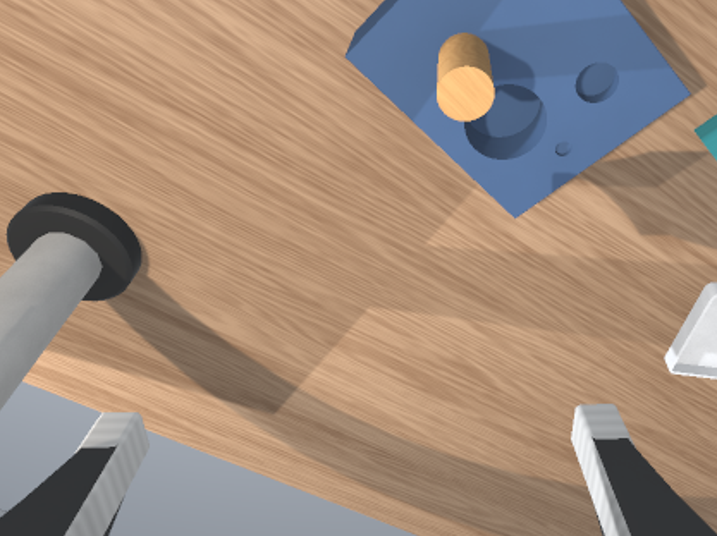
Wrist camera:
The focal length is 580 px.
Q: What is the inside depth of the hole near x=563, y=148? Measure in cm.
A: 0.3 centimetres.
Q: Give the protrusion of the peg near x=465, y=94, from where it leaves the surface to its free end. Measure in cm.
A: 4.7 centimetres.
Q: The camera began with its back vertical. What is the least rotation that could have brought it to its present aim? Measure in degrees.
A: 50°.
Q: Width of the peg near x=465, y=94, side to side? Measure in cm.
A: 2.6 centimetres.
